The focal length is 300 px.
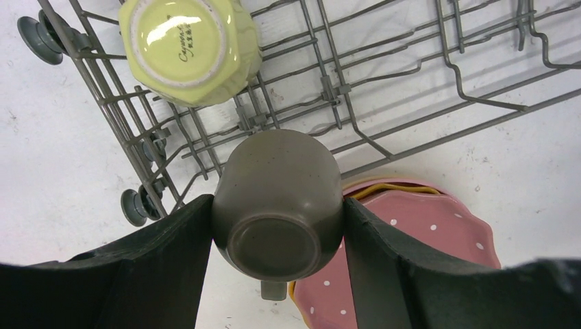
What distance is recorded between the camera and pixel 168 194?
30.5 cm

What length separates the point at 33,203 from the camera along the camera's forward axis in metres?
0.296

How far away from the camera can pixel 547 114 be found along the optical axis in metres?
0.310

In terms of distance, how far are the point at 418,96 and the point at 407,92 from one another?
0.041ft

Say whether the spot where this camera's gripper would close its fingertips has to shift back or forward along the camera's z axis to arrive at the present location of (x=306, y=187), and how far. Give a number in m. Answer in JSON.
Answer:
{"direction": "back", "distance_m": 0.030}

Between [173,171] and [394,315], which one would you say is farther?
[173,171]

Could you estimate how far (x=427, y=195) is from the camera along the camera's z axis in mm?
257

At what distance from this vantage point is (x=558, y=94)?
11.96 inches

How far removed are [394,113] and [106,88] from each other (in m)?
0.249

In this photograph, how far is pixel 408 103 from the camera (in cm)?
29.4

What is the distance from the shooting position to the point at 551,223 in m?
0.355

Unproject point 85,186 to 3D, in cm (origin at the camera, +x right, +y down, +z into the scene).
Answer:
(-20.4, 1.8, 29.5)

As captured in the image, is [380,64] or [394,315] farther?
[380,64]

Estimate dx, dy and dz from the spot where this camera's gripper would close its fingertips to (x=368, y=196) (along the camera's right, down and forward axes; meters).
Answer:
(0.077, 0.008, 0.117)

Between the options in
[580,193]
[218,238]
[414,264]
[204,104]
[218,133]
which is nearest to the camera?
[414,264]

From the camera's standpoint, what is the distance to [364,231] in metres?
0.103

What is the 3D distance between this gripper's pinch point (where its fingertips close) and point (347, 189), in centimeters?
14.2

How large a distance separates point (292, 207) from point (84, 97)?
256mm

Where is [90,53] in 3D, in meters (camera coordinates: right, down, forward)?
(-0.127, -0.073, 0.187)

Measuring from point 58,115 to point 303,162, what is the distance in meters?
0.266

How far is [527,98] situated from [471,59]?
7.9 centimetres

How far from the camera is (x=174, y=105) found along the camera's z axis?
0.275m

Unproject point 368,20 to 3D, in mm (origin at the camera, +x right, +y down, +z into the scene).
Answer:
(72, -133, 266)

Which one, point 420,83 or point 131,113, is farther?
point 420,83

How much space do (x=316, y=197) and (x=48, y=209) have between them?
1.033 ft

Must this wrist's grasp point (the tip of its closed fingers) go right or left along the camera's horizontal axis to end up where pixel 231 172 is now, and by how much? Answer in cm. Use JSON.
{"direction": "left", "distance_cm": 2.0}

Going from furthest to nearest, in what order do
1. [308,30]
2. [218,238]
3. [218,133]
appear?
[218,133], [308,30], [218,238]
